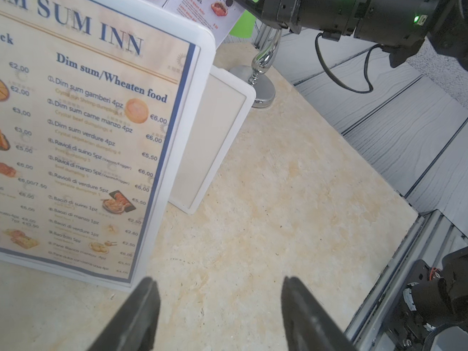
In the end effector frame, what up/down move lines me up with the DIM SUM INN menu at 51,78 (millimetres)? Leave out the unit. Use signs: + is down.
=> -51
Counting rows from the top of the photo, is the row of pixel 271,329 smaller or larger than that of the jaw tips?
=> Larger.
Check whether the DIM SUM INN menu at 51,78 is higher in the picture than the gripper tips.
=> Yes.
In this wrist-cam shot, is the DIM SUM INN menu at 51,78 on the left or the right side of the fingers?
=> left
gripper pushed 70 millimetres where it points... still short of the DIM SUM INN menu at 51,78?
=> Yes.
